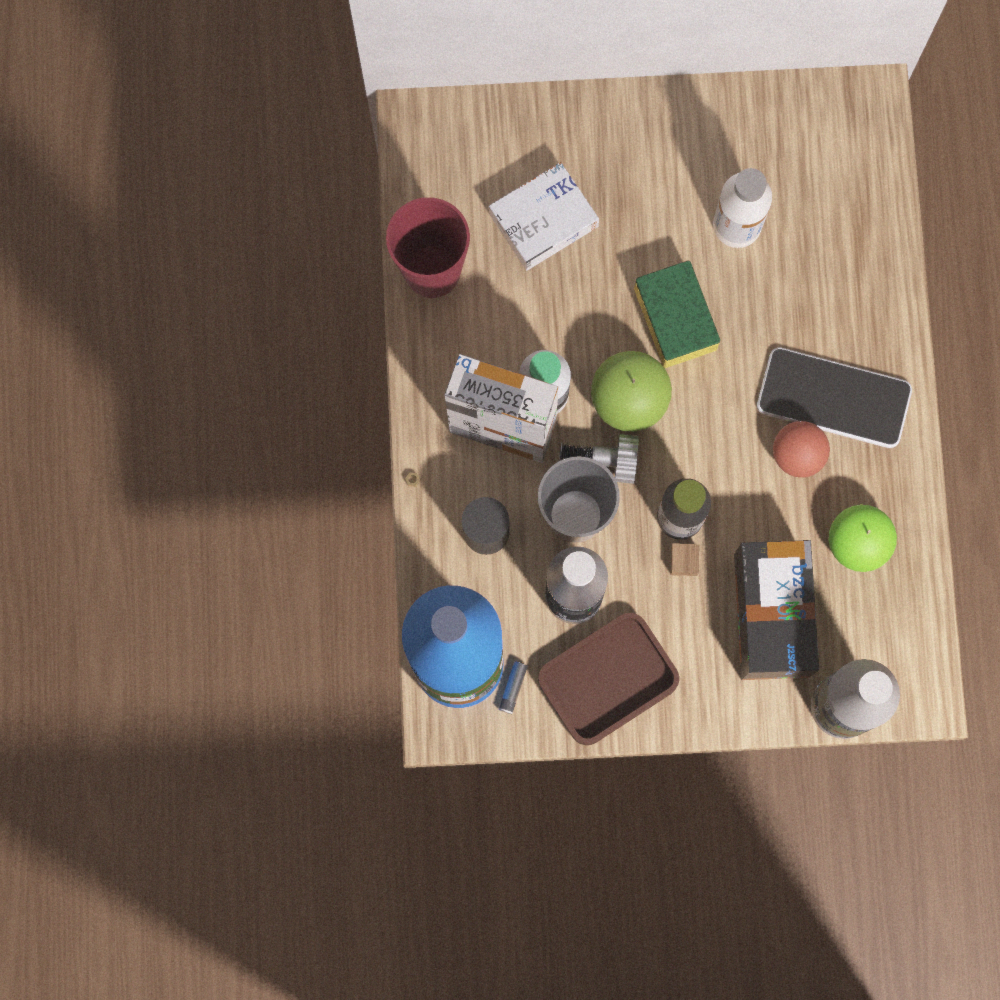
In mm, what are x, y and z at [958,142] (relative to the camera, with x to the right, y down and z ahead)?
(610, -476, 2819)

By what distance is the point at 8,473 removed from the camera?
2746 millimetres

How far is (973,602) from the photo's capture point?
2.706m

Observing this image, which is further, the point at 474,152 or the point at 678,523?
the point at 474,152

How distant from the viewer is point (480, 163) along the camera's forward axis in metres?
2.180

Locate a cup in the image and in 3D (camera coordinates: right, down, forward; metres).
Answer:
(578,498), at (0.078, -0.002, 2.111)

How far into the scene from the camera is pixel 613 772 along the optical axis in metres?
2.669

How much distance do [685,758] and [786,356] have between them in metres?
0.718

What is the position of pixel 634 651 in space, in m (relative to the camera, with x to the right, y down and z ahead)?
(0.132, 0.149, 2.084)

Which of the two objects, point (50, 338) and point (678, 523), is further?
point (50, 338)

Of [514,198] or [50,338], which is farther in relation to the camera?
[50,338]

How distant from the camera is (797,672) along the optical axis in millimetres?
2024

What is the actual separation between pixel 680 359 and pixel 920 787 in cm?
81.6

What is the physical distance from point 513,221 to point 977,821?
103.7cm

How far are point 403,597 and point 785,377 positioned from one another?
44.2cm

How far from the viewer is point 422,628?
5.974 ft

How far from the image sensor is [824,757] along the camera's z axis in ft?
8.763

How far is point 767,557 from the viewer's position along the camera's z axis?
2030 millimetres
